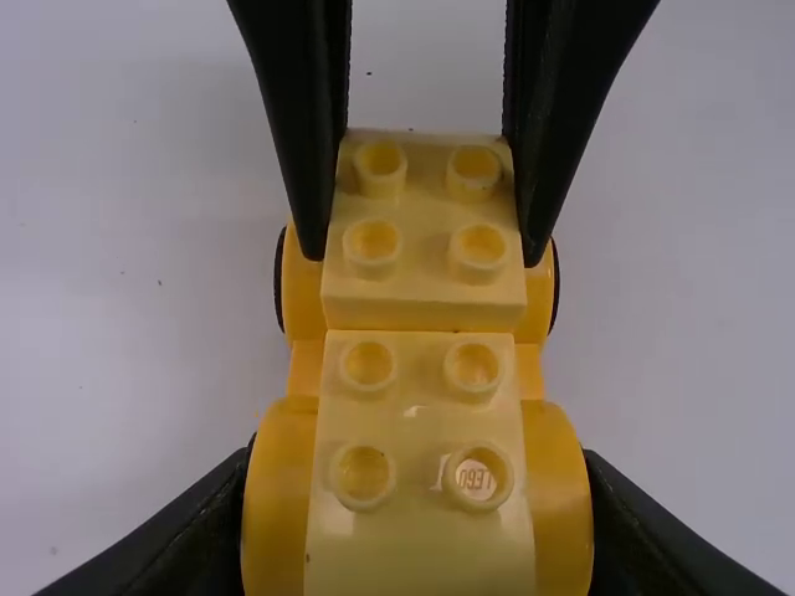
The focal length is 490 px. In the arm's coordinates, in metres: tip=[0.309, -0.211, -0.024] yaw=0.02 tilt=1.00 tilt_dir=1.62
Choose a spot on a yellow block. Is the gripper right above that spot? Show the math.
Yellow block: at (420, 505)
Going straight down, the gripper lands at: (410, 478)
Gap right in the picture ≈ 0.003 m
Gap up in the picture ≈ -0.008 m
Picture right, in the arm's axes = (cos(yaw), sin(yaw)) = (cos(0.02), sin(0.02)) = (1.000, 0.020)
Picture up, in the arm's axes = (-sin(yaw), cos(yaw)) = (-0.020, 1.000)
Move = gap right × picture right + gap up × picture up = 0.003 × (1.000, 0.020) + (-0.008) × (-0.020, 1.000) = (0.003, -0.008) m
New position = tip + move = (0.309, -0.211) + (0.003, -0.008) = (0.312, -0.219) m
Distance to move = √(0.003² + (-0.008)²) = 0.009 m
Lined up (within 0.02 m)? 0.009 < 0.02, so yes
